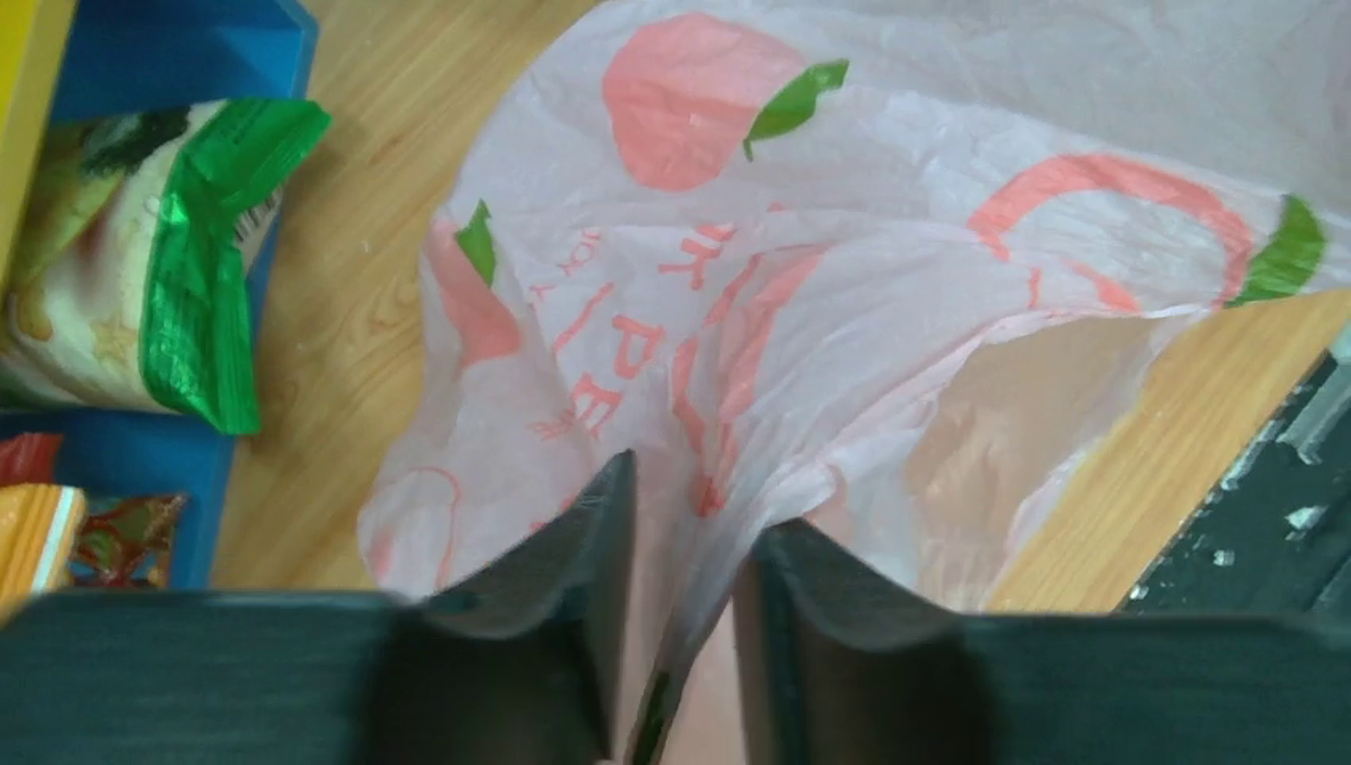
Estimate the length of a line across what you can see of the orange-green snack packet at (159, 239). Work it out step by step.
True size ≈ 13.6 cm
Opposite edges: (121, 407), (190, 107)
Size in pixels = √((190 − 121)² + (407 − 107)²) = 308 px
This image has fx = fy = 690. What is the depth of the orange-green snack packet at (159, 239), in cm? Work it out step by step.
Depth = focal length × true size / size in pixels = 690 × 13.6 / 308 = 30.5 cm
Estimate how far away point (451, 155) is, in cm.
38.2
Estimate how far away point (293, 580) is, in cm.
34.8
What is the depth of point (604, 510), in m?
0.108
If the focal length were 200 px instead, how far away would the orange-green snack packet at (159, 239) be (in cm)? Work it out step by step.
Depth = focal length × true size / size in pixels = 200 × 13.6 / 308 = 8.8 cm
